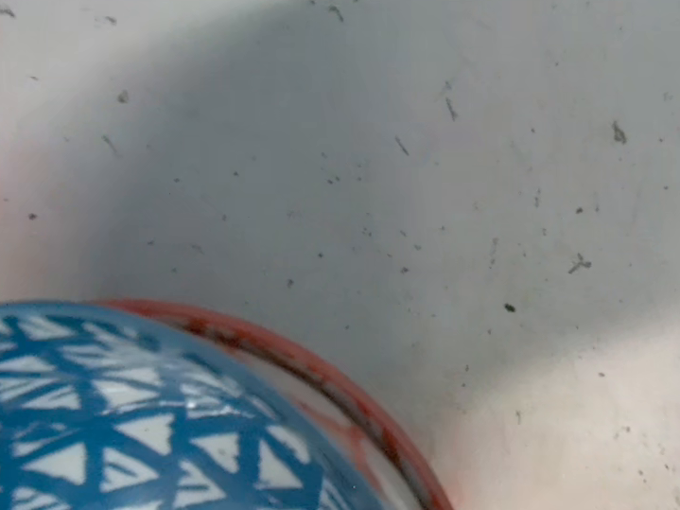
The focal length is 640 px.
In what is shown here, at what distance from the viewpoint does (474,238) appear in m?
0.157

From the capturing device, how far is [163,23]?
0.549ft

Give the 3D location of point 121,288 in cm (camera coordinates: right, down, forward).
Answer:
(-5.0, 0.8, 16.7)

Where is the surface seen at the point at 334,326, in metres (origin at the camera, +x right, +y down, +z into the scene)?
(0.000, 0.017, 0.161)

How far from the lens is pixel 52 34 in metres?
0.170

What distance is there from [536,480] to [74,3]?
0.513ft

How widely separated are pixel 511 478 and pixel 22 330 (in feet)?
0.362

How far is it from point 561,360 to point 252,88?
3.90 inches

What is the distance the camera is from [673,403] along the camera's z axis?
0.150m

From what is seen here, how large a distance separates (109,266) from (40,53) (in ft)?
0.163

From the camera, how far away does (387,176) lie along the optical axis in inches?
6.30

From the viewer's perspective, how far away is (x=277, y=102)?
164 millimetres

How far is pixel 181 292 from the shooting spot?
16.5 cm

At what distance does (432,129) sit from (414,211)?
0.020 m

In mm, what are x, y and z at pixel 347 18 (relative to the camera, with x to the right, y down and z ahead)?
(4, -54, 162)

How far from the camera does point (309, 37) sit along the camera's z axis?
163 millimetres

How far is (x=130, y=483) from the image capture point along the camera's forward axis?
0.134 m

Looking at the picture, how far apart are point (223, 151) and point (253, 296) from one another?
3.4 cm
